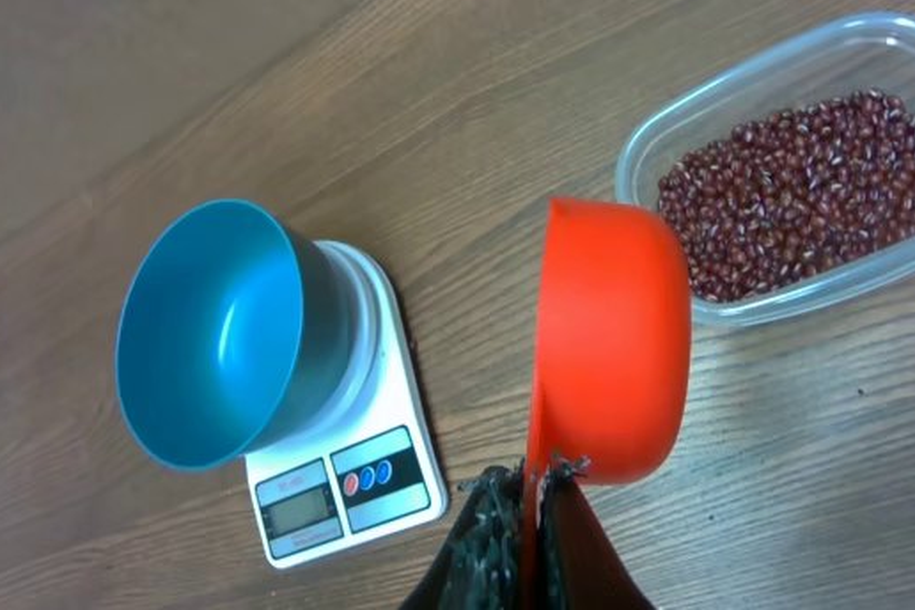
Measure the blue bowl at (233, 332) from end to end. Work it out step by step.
Actual size ≈ 16.6 cm
Opposite edges: (148, 451), (300, 237)
Size in the image = √((300 - 148)² + (451 - 237)²) = 262 px
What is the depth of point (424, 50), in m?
0.462
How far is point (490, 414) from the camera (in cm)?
37.5
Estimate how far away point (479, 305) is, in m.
0.395
